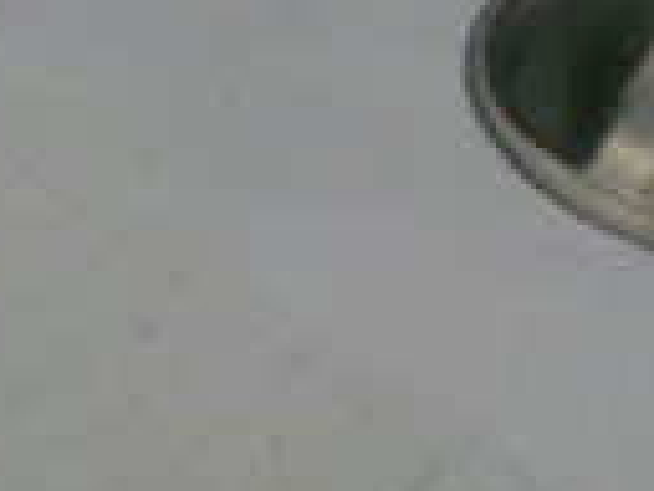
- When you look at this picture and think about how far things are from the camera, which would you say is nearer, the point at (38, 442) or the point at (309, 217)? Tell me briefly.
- Looks like the point at (38, 442).
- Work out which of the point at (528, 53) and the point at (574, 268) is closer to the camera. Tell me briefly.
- The point at (574, 268) is nearer.
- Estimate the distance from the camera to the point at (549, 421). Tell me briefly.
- Estimated at 9 inches.
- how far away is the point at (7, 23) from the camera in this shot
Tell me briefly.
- 13 inches.
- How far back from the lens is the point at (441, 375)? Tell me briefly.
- Close to 9 inches.
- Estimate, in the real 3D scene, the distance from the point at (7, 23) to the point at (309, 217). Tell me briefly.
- About 5 inches.
